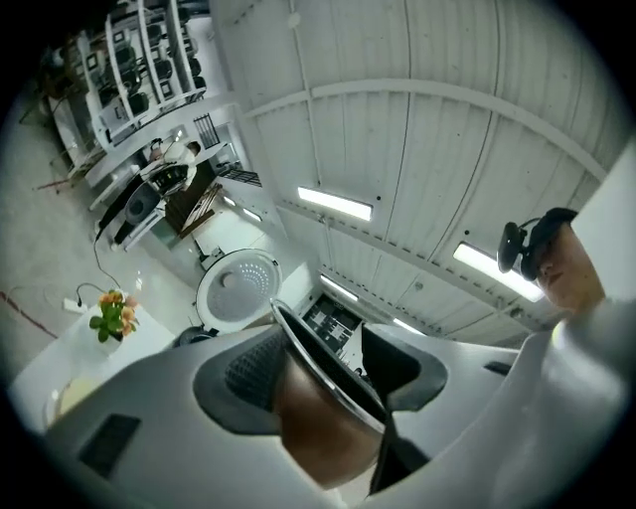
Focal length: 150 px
depth from camera for the point at column 420, row 165
In meters, please.
Answer: 1.24 meters
How far does the point at column 272, row 122 sit from the point at column 213, row 282 (meters)?
Answer: 2.87 meters
In this picture, how far from the camera is the point at column 265, row 119 (meters)?
Answer: 2.00 meters
Straight-line distance, the point at column 304, row 216 to the point at column 288, row 133 (meters)?
Answer: 1.53 meters
What depth would a depth sensor at the camera report for the point at column 304, row 216 (meters)?
Answer: 2.99 meters
Tell me which of the point at column 213, row 282 and the point at column 288, row 133 is more distant from the lens.
Answer: The point at column 288, row 133
